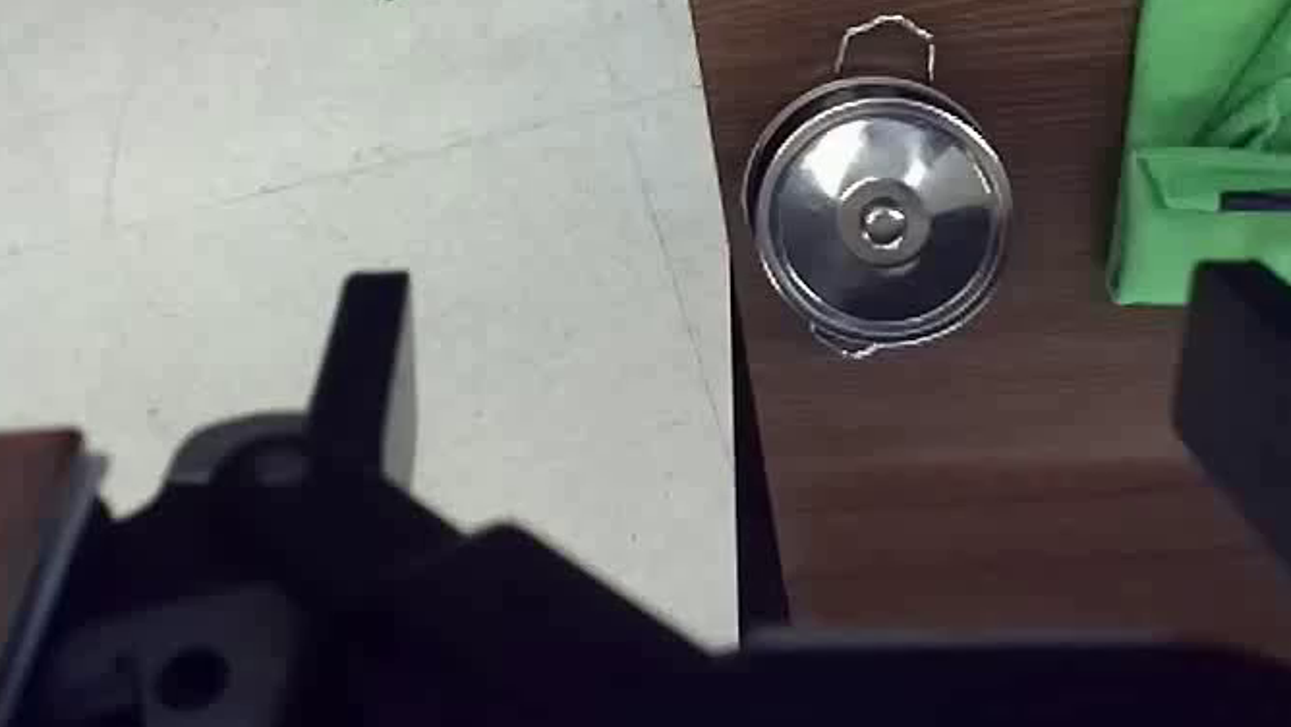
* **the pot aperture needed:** 105 millimetres
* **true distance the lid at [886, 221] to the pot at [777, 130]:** 57 millimetres
